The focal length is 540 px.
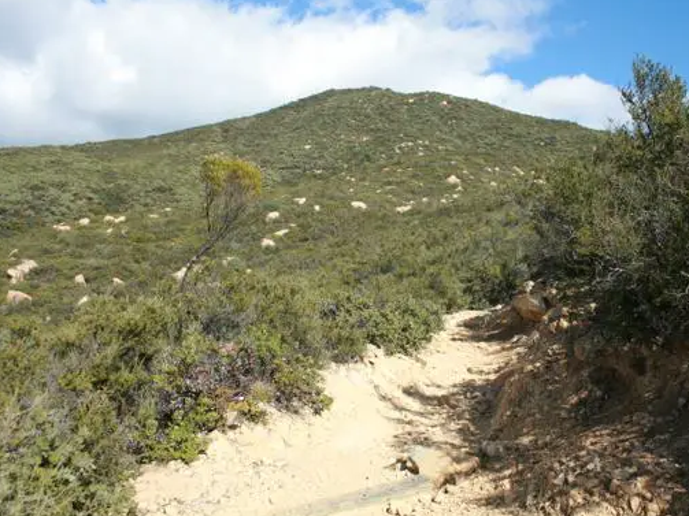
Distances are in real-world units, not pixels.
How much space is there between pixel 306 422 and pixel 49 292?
15.4 m

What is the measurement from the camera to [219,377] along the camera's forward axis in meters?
6.70

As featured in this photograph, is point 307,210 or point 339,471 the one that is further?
point 307,210

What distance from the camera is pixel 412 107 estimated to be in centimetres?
5304

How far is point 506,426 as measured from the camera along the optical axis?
6234 millimetres

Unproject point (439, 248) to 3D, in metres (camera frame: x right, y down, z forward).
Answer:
(3.32, -0.34, 18.62)

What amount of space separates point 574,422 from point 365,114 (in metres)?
48.9

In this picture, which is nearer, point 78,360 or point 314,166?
point 78,360

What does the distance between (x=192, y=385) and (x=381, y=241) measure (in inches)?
622

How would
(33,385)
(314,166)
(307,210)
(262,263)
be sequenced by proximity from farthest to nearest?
1. (314,166)
2. (307,210)
3. (262,263)
4. (33,385)

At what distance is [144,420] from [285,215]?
22.4m

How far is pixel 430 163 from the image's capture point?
36946mm

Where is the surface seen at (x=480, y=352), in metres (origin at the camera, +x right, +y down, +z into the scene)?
(2.64, 1.84, 10.24)

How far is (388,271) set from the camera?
16.8 m

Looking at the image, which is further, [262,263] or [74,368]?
[262,263]

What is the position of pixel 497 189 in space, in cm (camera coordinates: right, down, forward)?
(812, -362, 2800)

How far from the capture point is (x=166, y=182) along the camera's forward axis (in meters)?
36.9

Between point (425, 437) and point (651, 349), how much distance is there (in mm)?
2871

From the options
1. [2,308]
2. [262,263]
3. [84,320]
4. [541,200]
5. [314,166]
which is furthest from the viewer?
[314,166]

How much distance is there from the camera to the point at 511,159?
38.9 meters

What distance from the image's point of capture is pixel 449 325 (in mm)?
12011

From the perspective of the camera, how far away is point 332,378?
7885 millimetres

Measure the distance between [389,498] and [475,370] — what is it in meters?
4.35
